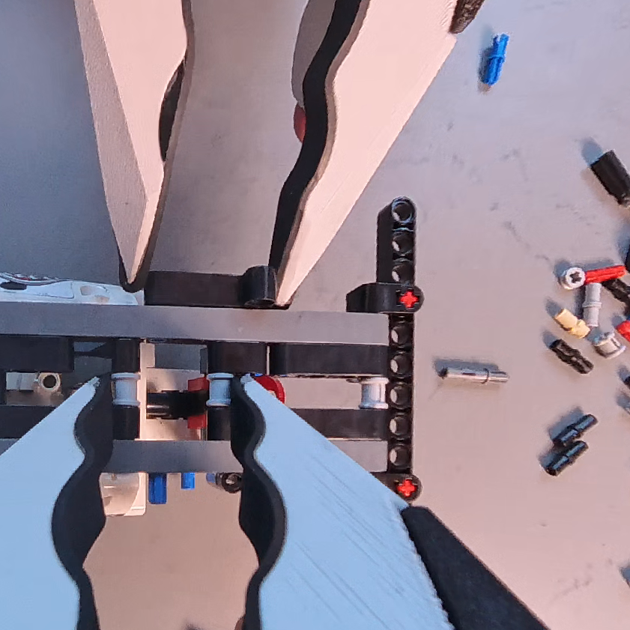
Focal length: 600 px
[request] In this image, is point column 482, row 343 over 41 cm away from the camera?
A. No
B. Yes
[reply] A
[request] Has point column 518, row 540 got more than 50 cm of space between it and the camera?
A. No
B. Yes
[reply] A
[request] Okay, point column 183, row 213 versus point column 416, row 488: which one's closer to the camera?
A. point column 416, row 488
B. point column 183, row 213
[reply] A
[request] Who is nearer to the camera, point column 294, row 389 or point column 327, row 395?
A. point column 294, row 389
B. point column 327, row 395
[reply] B
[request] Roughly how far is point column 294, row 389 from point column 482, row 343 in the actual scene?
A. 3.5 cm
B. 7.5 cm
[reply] B
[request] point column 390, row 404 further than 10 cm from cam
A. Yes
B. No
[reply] A
